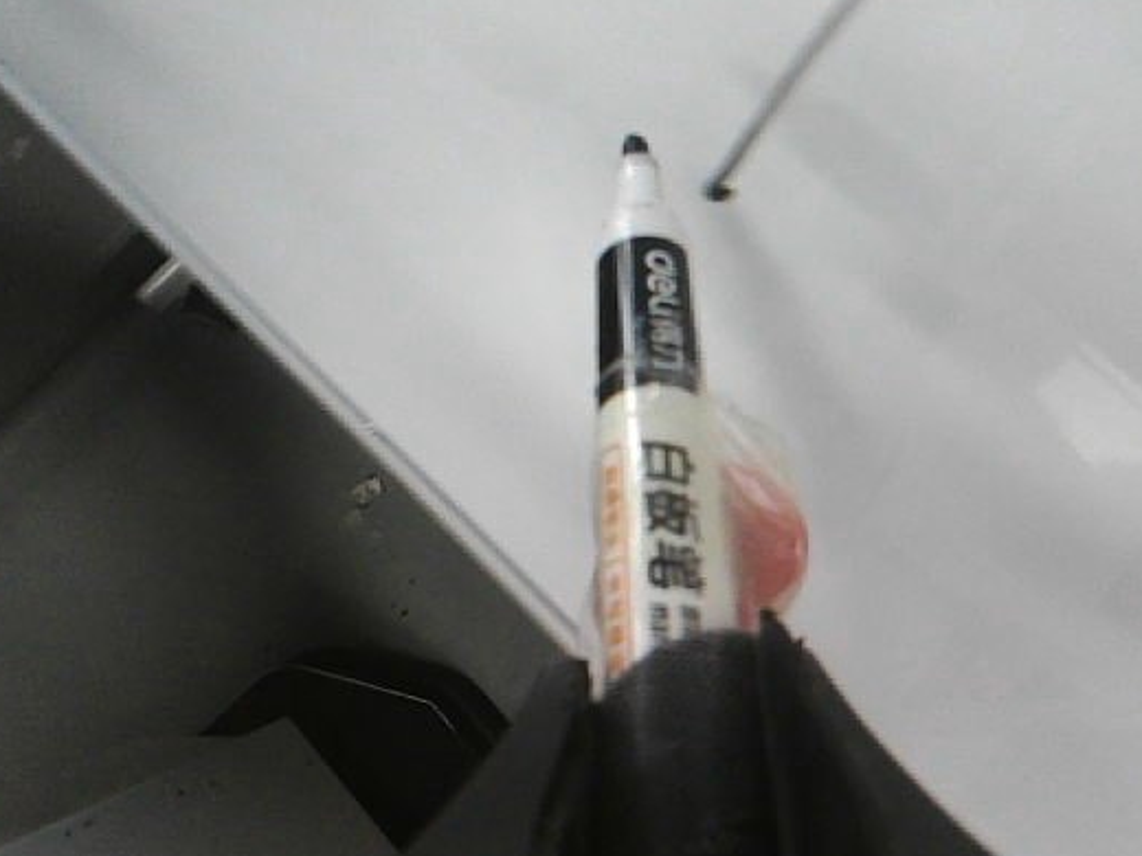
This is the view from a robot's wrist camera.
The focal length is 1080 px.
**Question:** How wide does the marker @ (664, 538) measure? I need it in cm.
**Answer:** 1.4 cm, roughly.

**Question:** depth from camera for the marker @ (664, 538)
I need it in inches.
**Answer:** Maybe 4.7 in.

